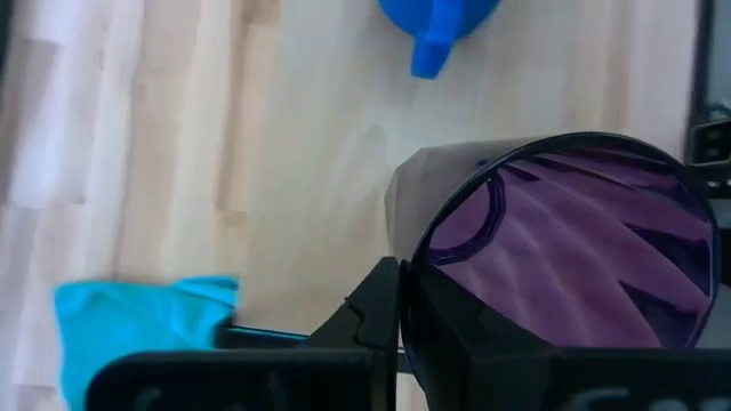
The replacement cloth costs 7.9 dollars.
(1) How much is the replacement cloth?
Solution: 7.9 dollars
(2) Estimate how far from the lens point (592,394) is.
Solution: 0.037 m
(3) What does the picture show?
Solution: A black gripper is at a round, dark-rimmed purple object above a light wooden surface, with a bright blue object and a teal cloth nearby.
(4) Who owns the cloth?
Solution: Can't tell from the photo.
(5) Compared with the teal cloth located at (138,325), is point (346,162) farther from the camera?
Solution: No
